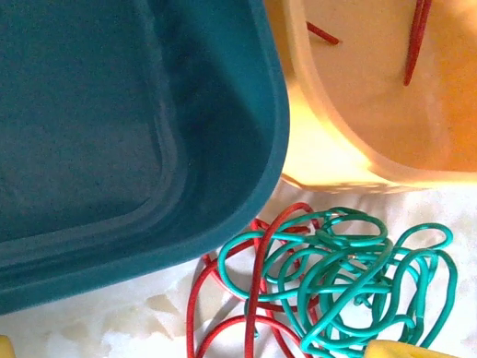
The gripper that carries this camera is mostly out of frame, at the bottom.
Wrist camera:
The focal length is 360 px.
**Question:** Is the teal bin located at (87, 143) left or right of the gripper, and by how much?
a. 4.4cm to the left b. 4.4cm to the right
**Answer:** a. 4.4cm to the left

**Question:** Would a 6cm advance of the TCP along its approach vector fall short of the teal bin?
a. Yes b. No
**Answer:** a. Yes

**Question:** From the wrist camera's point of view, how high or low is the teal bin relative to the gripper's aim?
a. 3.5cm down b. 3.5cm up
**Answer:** b. 3.5cm up

